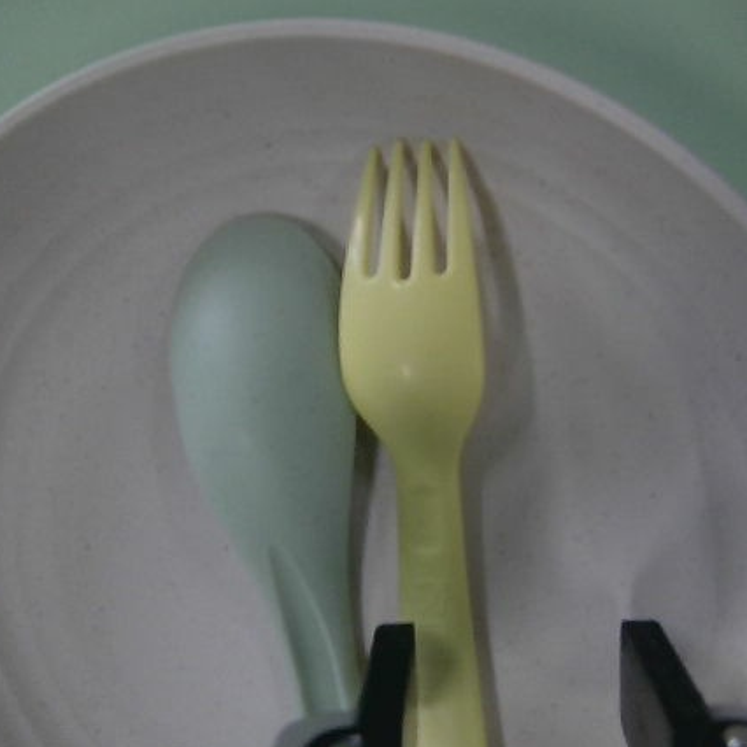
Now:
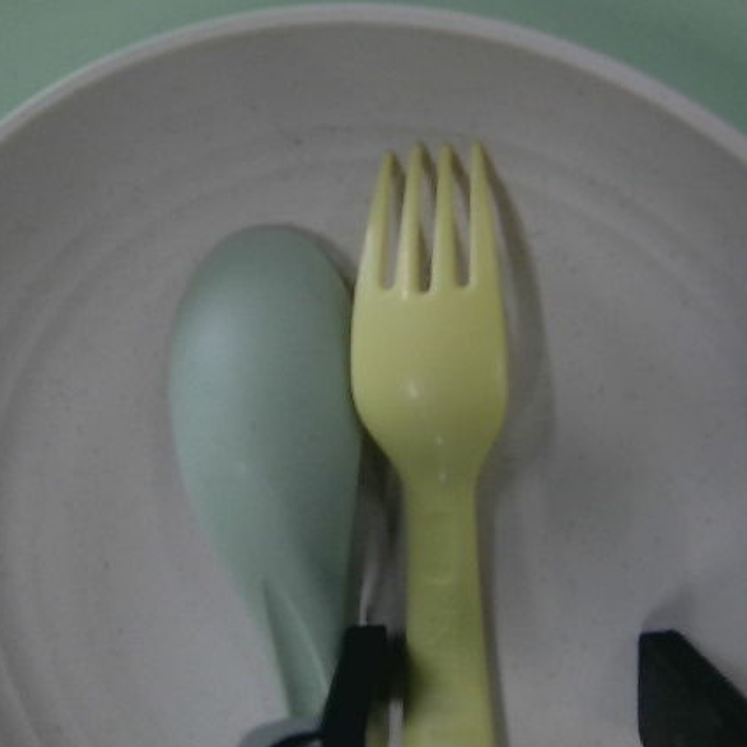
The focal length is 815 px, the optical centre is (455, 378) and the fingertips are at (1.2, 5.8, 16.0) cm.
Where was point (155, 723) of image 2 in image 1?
[138, 697]
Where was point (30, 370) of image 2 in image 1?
[14, 362]
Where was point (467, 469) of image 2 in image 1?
[450, 445]
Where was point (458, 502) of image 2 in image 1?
[443, 476]
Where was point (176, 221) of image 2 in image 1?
[156, 218]
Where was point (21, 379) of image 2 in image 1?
[5, 371]
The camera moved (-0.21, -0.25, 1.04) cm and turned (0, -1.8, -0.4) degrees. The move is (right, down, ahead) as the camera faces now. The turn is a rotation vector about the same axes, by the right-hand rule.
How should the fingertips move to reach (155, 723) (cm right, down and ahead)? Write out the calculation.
Match in image 1: (138, 697)
Lens distortion: small
Corrected for the turn = (138, 697) rotated by (0, 1.8, 0.4) degrees = (165, 691)
Disparity in y = 691 − 723 = -32 px
Pixels from centre = 691 − 378 = 313 px
Depth = (focal length × move down − pixels from centre × move ahead) ÷ disparity = (815 × (-0.25) − 313 × 1.04) ÷ (-32) = (-203.75 − 325.52) ÷ (-32) = -529.27 ÷ (-32) = 16.5 cm
Right of the camera = (x − centre x) × depth ÷ focal length = (155 − 455) × 16.5 ÷ 815 = -6.1 cm
Down from the camera = (y − centre y) × depth ÷ focal length = (723 − 378) × 16.5 ÷ 815 = 7.0 cm
From the fingertips = (right, down, depth) − fingertips = (-6.1, 7.0, 16.5) − (1.2, 5.8, 16.0) = (-7.3, 1.2, 0.5) cm
Would closing now pinch that exact spot? no
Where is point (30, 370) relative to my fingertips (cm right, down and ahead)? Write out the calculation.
Match in image 1: (14, 362)
Lens distortion: small, but the shift is too small to rely on once the turn is undone
Depth by eye ≈ 15.4 cm
Right of the camera = (x − centre x) × depth ÷ focal length = (30 − 455) × 15.4 ÷ 815 = -8.0 cm
Down from the camera = (y − centre y) × depth ÷ focal length = (370 − 378) × 15.4 ÷ 815 = -0.2 cm
From the fingertips = (right, down, depth) − fingertips = (-8.0, -0.2, 15.4) − (1.2, 5.8, 16.0) = (-9.2, -6.0, -0.6) cm
Would closing now pinch that exact spot? no
